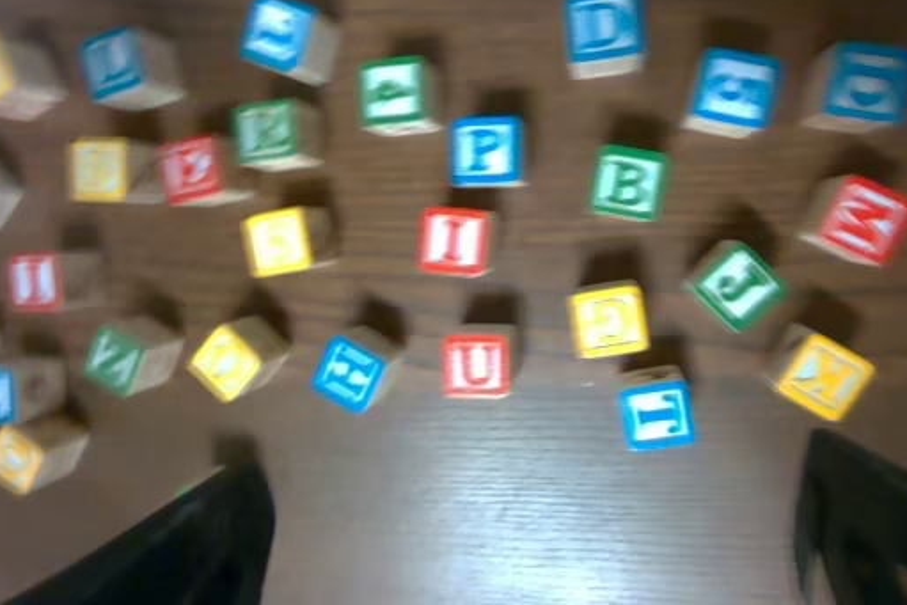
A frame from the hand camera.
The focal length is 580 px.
Which of the image's two halves, right or left, should you print if you want the green-faced cube located at (733, 282) out of the print?
(a) left (b) right
(a)
If paper is unrolled rightward across the image from beyond both, which of the blue-framed block located at (485, 137) or the green-faced cube located at (733, 282) vanishes under it second?
(a) the blue-framed block (b) the green-faced cube
(b)
